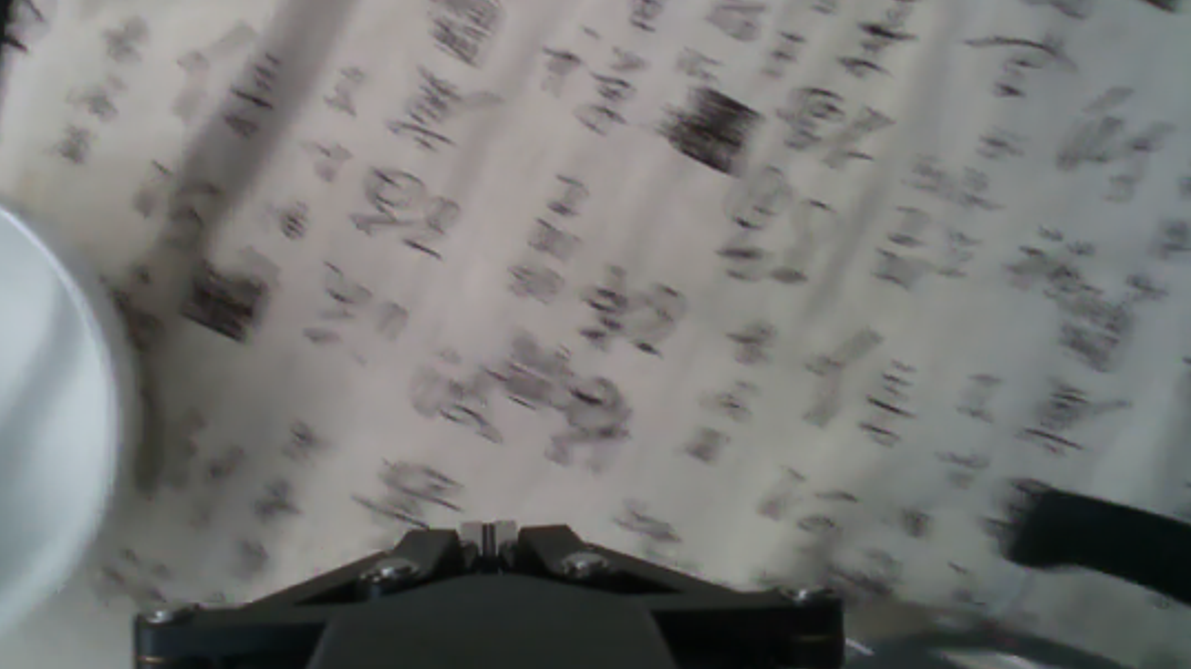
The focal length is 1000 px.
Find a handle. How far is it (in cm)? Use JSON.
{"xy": [1079, 530], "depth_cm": 34.2}
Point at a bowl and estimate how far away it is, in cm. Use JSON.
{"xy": [29, 397], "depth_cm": 43.4}
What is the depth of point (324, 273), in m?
0.45
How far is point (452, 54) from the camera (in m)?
0.45
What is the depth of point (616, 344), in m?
0.45
